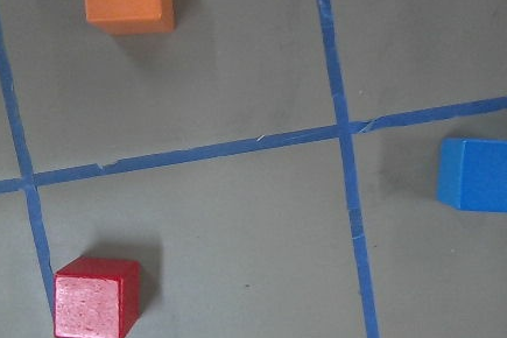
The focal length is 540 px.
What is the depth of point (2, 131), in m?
0.41
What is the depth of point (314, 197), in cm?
41.9
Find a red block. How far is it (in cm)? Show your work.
Location: (96, 289)
Opposite edges: (55, 297), (138, 300)
Size in pixels = √((138 − 55)² + (300 − 297)²) = 83 px
Real size ≈ 6.2 cm
Distance from the camera = focal length × real size ÷ size in pixels = 540 × 6.2 ÷ 83 = 40.3 cm
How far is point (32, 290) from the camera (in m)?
0.43
